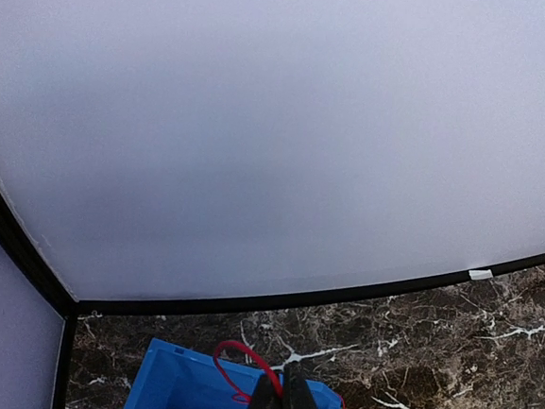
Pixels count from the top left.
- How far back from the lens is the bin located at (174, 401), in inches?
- 14.9 inches.
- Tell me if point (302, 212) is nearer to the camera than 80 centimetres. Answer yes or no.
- Yes.
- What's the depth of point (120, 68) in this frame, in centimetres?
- 24.6 centimetres.
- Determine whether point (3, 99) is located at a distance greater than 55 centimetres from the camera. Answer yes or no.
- No.
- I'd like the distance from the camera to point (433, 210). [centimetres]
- 43.7 centimetres.
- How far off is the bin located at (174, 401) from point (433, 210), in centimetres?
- 46.2 centimetres.
